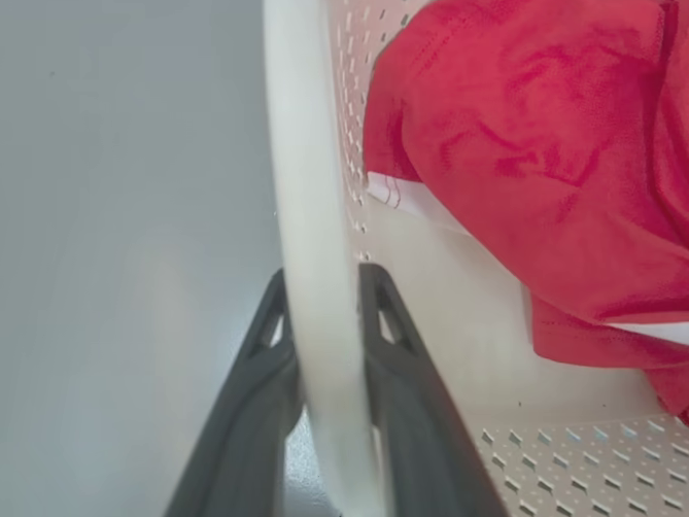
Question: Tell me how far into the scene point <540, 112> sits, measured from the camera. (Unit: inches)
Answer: About 6.7 in

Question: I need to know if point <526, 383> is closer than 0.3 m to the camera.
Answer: Yep

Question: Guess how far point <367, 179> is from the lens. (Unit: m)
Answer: About 0.195 m

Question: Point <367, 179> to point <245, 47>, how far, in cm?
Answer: About 24.5 cm

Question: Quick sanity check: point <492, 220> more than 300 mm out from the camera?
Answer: Nope

